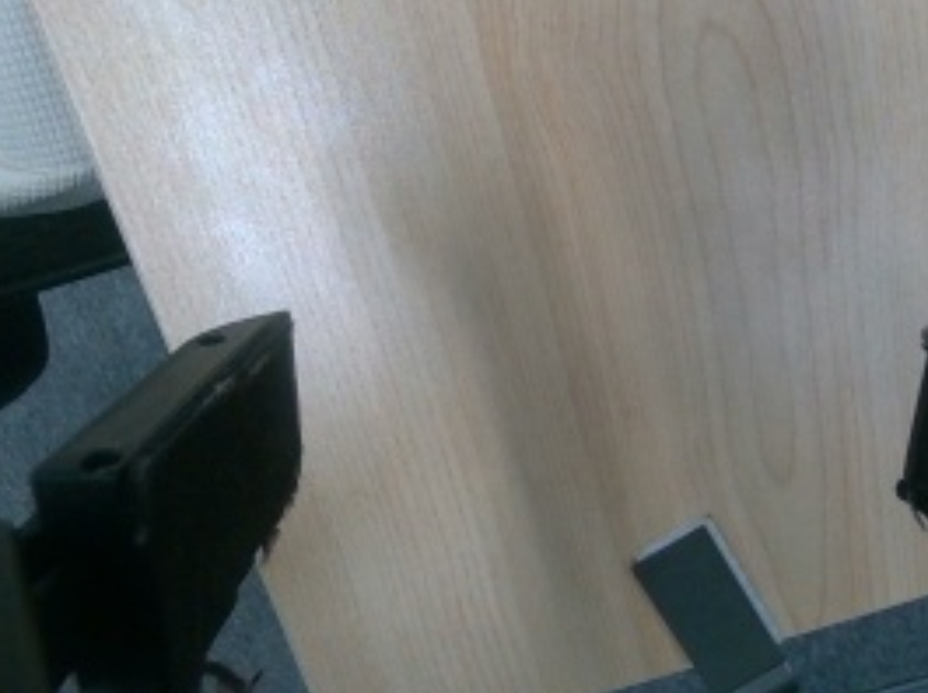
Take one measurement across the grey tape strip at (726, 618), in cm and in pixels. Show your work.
Real size: about 2.2 cm
Edge pixels: (680, 646), (759, 600)
Size in pixels = sqrt((759 - 680)^2 + (646 - 600)^2) = 91 px
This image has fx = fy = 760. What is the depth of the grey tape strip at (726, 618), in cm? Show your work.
Depth = focal length * real size / size in pixels = 760 * 2.2 / 91 = 18.4 cm
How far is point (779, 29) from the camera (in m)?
0.155
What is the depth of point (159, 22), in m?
0.144
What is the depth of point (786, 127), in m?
0.160
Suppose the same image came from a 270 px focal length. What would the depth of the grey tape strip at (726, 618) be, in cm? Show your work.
Depth = focal length * real size / size in pixels = 270 * 2.2 / 91 = 6.5 cm
